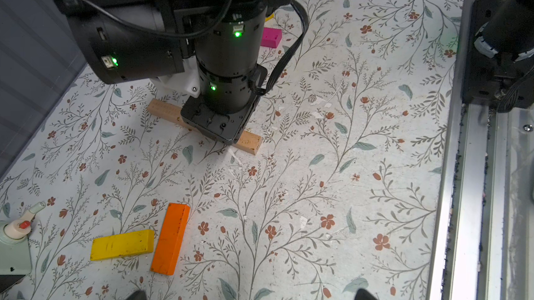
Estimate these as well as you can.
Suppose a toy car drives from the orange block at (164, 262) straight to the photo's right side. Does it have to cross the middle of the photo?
yes

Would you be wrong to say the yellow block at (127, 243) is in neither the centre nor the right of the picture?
no

